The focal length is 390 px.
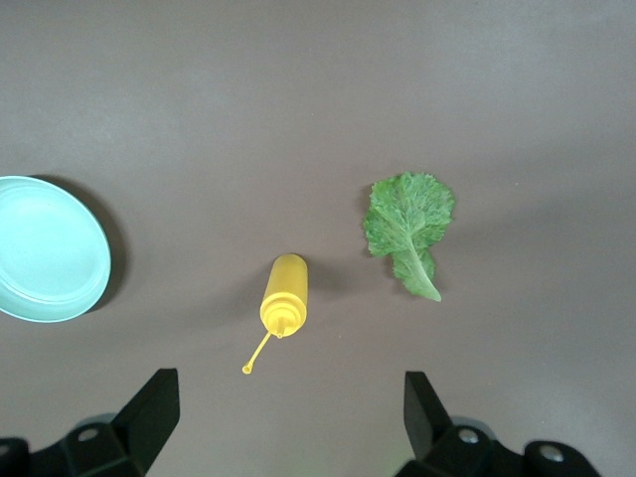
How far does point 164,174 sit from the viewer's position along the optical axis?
48.9cm

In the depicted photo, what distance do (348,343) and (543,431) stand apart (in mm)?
355

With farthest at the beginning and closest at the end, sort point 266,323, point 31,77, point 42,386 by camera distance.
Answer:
point 42,386 → point 31,77 → point 266,323

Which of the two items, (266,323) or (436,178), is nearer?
(266,323)

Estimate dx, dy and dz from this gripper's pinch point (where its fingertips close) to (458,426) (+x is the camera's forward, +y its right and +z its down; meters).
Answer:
(-0.056, 0.050, -0.007)

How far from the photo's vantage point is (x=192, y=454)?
0.617m

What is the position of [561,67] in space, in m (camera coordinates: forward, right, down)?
(0.456, 0.289, -0.207)

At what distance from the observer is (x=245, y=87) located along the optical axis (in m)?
0.460

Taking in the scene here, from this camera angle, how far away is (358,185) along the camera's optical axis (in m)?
0.495

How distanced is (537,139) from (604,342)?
1.067 feet

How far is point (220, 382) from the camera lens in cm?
57.8

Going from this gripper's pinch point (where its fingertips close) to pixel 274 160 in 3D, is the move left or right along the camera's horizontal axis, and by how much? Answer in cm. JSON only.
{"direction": "left", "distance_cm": 4.7}

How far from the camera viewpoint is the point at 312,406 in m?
0.592

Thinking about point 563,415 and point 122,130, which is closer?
point 122,130

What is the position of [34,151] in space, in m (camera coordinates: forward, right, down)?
(0.480, -0.361, -0.112)

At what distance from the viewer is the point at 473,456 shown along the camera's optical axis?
96 mm

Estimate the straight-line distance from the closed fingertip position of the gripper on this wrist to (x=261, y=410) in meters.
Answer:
0.483

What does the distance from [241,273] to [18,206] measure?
0.299 metres

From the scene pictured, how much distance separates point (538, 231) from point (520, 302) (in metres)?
0.106

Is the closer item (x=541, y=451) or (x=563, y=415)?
(x=541, y=451)

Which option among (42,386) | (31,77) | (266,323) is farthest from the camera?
(42,386)

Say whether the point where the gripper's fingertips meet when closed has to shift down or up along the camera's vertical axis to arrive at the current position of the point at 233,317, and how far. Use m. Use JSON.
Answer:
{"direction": "down", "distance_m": 0.050}

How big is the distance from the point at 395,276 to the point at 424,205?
109mm

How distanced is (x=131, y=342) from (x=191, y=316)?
0.331ft

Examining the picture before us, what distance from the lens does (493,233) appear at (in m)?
0.514

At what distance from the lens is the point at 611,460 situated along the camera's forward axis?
0.626 metres

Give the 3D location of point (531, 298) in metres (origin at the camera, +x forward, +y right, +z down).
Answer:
(0.541, 0.299, 0.083)
